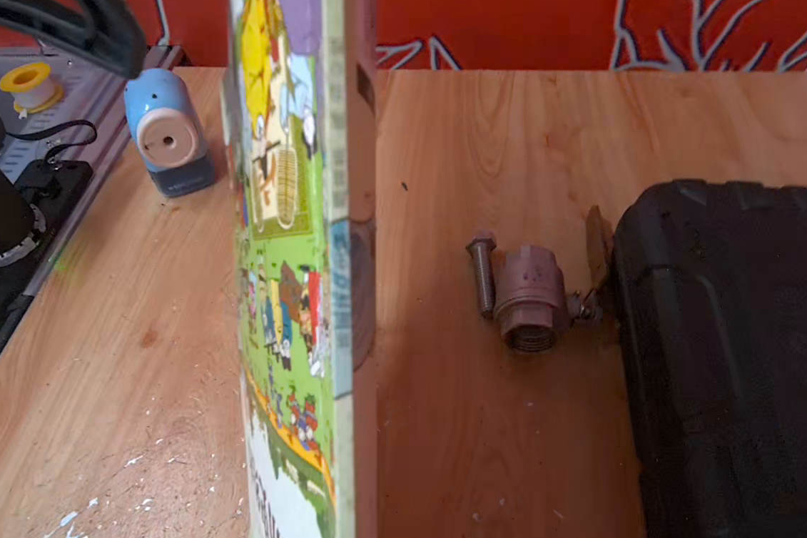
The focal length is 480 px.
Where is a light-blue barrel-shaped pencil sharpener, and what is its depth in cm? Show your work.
Position in the image: (160, 113)
Edge pixels: (136, 143), (199, 120)
Apparent size = √((199 − 136)² + (143 − 120)²) = 67 px
Real size ≈ 5.4 cm
Depth = focal length × real size ÷ apparent size = 480 × 5.4 ÷ 67 = 38.7 cm
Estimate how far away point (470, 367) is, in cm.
33.2
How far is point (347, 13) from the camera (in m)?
0.070
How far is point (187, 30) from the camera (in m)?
0.590
